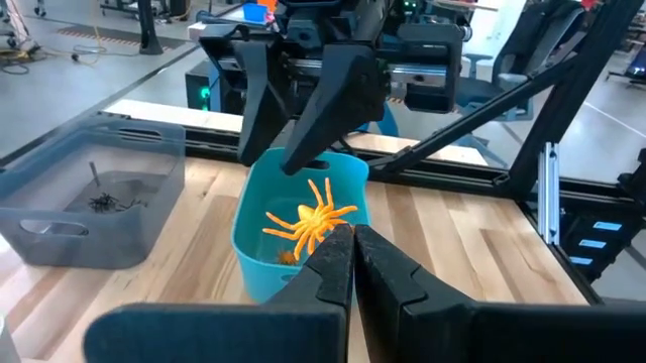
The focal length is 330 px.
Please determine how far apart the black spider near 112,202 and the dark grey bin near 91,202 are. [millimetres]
25 millimetres

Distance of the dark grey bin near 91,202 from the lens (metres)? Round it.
0.41 metres

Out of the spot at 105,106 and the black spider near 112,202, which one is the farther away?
the spot at 105,106

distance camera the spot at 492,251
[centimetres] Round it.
44 centimetres

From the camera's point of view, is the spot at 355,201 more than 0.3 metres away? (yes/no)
yes

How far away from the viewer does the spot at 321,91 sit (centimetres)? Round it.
19 centimetres

